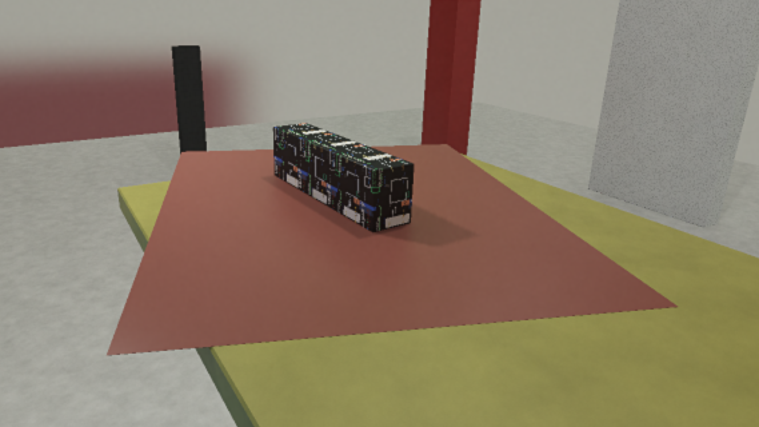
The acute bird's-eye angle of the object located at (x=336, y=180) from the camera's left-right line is 54°.
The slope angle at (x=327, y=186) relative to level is 90°.
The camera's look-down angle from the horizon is 21°.
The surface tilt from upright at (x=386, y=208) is 0°.
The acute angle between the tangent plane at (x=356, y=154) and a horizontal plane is 1°.
